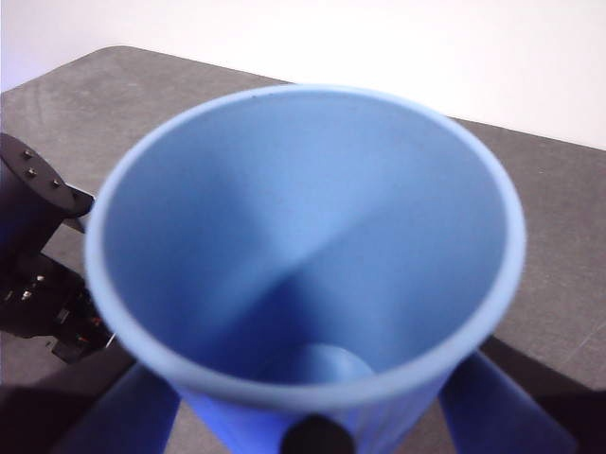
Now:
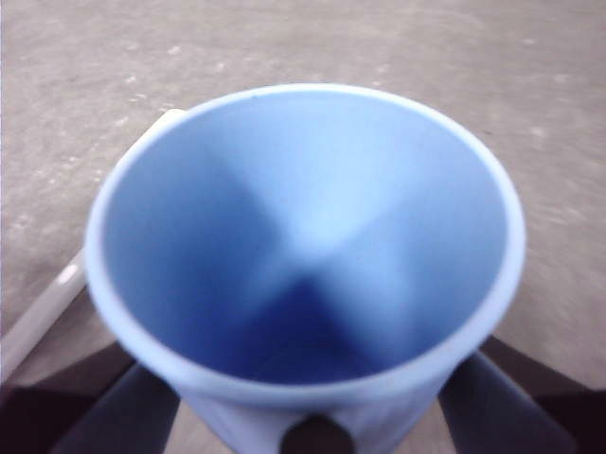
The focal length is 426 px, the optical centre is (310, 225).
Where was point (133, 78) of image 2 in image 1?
hidden
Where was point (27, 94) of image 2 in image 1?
[122, 143]
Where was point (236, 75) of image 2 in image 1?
hidden
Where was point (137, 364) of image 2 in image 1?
on the gripper
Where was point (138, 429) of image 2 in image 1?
on the gripper
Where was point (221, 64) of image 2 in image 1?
hidden
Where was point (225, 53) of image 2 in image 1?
hidden
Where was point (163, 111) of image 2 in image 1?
hidden
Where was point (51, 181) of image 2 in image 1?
hidden
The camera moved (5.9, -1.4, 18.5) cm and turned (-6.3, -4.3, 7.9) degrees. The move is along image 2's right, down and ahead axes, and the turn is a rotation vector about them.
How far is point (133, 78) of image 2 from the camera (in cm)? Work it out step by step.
Match in image 1: hidden, so can't triangulate
Depth ≈ 48.3 cm
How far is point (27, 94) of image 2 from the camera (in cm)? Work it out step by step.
Match in image 1: (122, 143)
Lens distortion: small
Corrected for the turn = (122, 143) rotated by (6.3, 4.3, -7.9) degrees = (143, 121)
Disparity in x = 143 - 27 = 116 px
Pixels from centre = 143 - 310 = -167 px
Depth = (focal length * move right - pixels from centre * move ahead) / disparity = (426 * 5.9 - (-167) * 18.5) / 116 = (2513.4 - (-3089.5)) / 116 = 5602.9 / 116 = 48.3 cm
